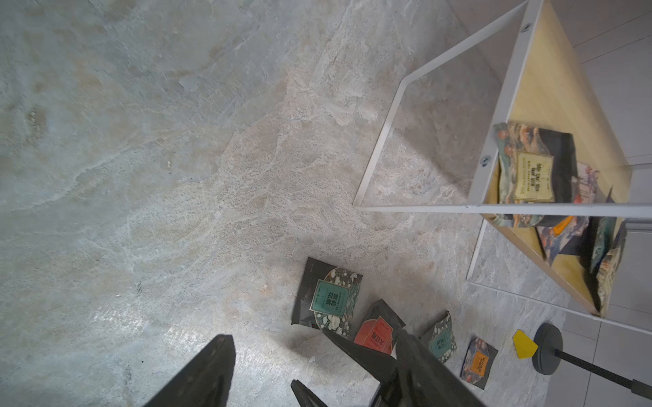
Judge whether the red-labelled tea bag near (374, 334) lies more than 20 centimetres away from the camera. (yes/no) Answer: yes
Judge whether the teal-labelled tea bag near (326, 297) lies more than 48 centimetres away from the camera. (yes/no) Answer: no
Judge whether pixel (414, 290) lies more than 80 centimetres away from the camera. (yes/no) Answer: no
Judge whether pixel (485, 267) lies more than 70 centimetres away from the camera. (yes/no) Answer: no
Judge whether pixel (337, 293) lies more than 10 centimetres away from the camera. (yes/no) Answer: yes
